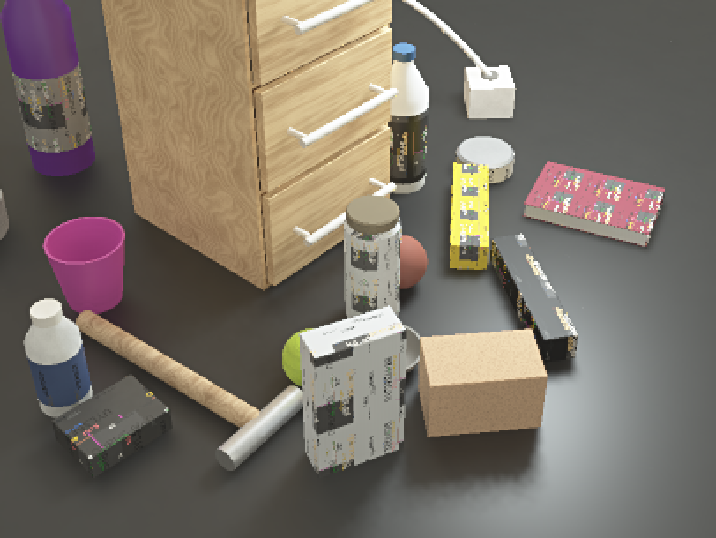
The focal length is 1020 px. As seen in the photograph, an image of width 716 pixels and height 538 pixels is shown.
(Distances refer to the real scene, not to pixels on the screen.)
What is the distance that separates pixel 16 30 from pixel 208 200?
1.161 feet

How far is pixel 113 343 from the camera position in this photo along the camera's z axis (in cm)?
118.4

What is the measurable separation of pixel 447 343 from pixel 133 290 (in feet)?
1.381

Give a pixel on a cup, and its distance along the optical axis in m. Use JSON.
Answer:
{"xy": [94, 277], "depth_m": 1.210}

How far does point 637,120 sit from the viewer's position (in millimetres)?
1600

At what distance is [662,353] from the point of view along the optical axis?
118.5 cm

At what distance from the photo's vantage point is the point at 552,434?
1092mm

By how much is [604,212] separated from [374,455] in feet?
1.669

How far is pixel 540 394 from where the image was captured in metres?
1.068

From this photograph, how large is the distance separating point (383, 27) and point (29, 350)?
548 millimetres

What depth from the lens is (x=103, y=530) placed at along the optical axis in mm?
1013

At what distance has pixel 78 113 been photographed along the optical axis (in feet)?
4.749

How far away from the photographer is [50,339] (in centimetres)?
106.8

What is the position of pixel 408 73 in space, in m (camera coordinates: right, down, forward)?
(0.067, -0.261, 1.346)

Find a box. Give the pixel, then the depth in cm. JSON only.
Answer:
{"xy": [353, 390], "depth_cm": 99.8}

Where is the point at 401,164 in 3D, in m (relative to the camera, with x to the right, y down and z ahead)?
(0.060, -0.145, 1.415)

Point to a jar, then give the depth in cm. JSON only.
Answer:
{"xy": [371, 254], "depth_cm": 115.1}
